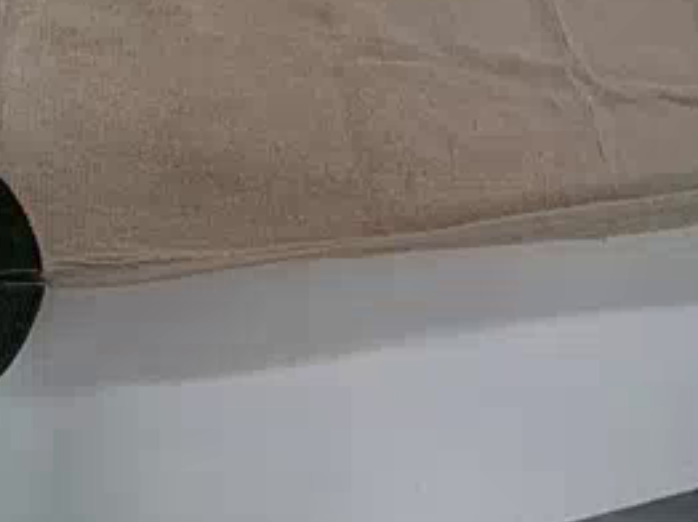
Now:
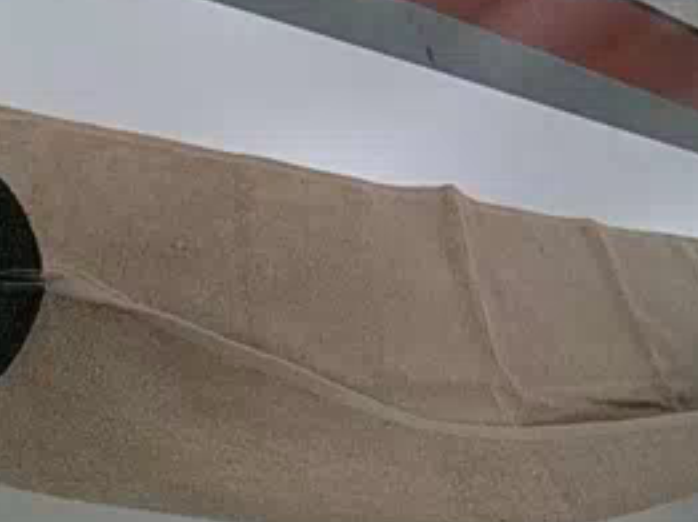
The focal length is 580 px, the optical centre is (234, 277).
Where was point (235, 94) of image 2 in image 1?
out of view
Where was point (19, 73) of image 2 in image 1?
out of view
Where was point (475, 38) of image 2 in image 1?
out of view
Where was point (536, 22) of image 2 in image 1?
out of view
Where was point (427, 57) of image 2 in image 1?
out of view
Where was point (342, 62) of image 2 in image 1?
out of view
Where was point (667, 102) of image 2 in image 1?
out of view
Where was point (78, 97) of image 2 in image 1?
out of view
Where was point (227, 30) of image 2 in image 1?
out of view
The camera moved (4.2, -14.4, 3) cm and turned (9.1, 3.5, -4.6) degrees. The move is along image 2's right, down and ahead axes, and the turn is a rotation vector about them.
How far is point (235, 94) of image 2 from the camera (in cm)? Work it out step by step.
In image 1: out of view, so can't triangulate
Depth by eye ≈ 44.6 cm
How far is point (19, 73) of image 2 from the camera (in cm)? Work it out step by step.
In image 1: out of view, so can't triangulate
Depth by eye ≈ 37.3 cm
